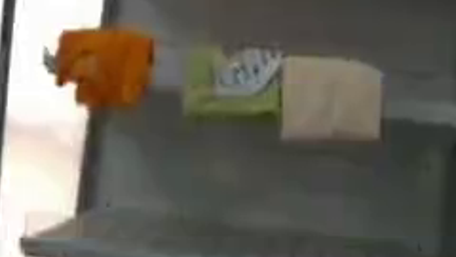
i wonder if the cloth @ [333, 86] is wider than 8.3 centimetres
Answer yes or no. Yes
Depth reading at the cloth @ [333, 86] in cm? 119.7 centimetres
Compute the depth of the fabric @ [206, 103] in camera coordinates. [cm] 119.4 centimetres
